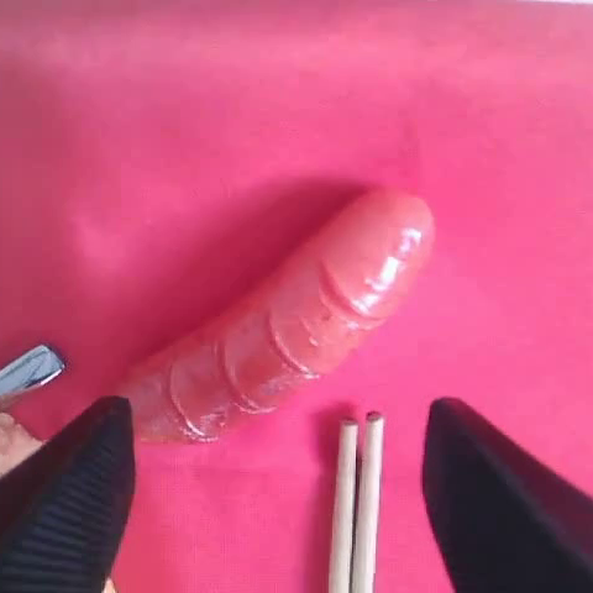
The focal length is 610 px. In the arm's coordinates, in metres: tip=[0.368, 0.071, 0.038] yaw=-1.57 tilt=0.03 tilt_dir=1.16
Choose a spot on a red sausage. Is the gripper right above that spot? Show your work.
Red sausage: at (292, 330)
Where the gripper would land: (285, 381)
Offset right in the image: about 0.001 m
Offset up in the image: about 0.013 m
Image right, in the arm's axes = (cos(yaw), sin(yaw)) = (cos(-1.57), sin(-1.57)) = (0.001, -1.000)
Image up, in the arm's axes = (-sin(yaw), cos(yaw)) = (1.000, 0.001)
Move = offset right * image right + offset up * image up = 0.001 * (0.001, -1.000) + 0.013 * (1.000, 0.001) = (0.013, -0.001) m
Target = tip + move = (0.368, 0.071) + (0.013, -0.001) = (0.381, 0.070) m
Distance to move = sqrt(0.013^2 + (-0.001)^2) = 0.013 m
Lined up (within 0.02 m)? 0.013 < 0.02, so yes
